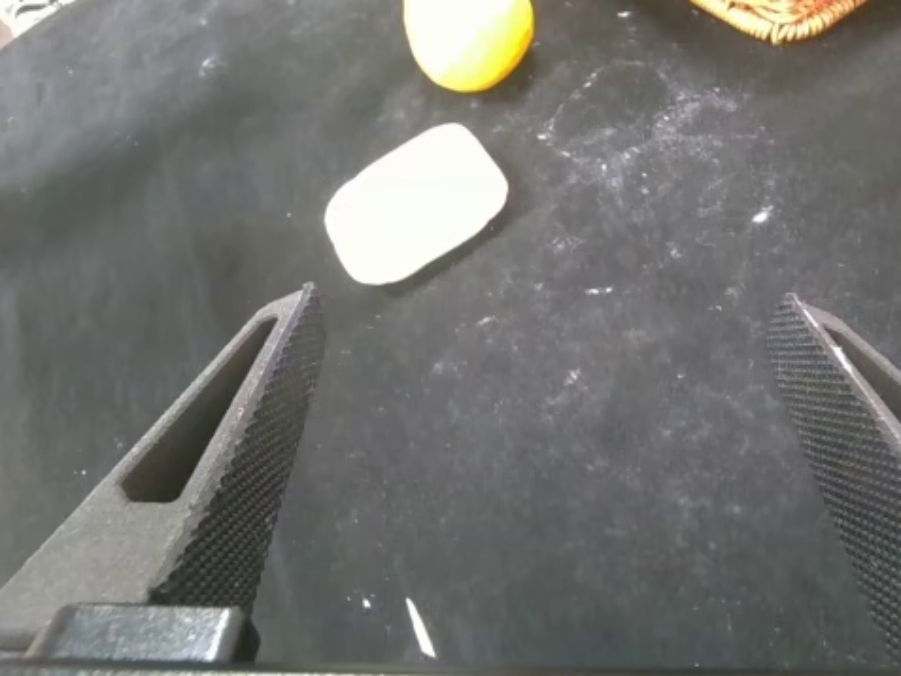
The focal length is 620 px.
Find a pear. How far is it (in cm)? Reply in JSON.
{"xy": [469, 34], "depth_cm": 31.3}
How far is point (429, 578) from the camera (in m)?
0.227
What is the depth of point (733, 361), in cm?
23.0
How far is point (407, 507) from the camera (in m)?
0.242
